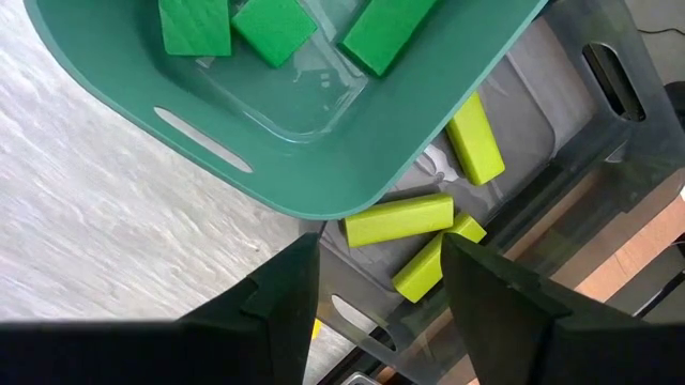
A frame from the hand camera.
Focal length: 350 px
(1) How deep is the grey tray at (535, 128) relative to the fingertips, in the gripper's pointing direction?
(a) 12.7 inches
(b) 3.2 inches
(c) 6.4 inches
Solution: (c)
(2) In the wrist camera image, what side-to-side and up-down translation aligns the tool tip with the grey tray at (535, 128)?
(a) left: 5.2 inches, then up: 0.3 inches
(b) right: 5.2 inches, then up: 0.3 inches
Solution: (b)
